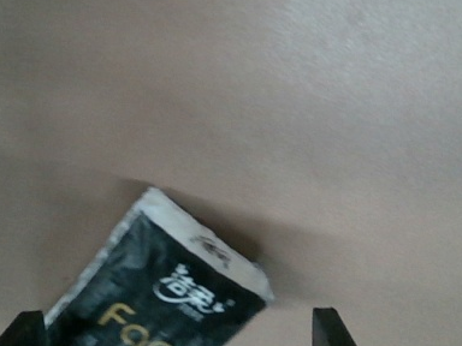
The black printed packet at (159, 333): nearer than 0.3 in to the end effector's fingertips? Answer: no
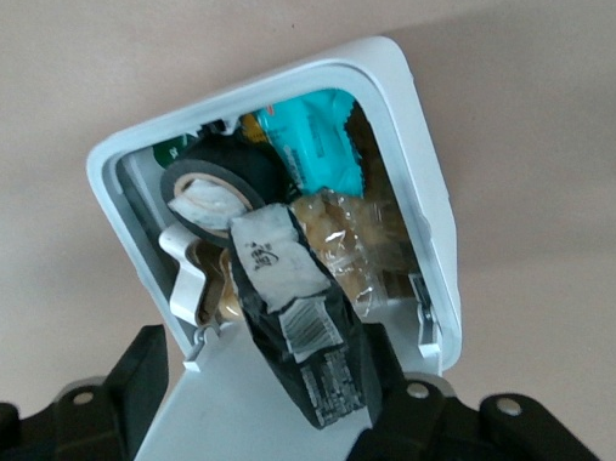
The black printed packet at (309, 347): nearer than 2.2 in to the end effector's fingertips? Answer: yes
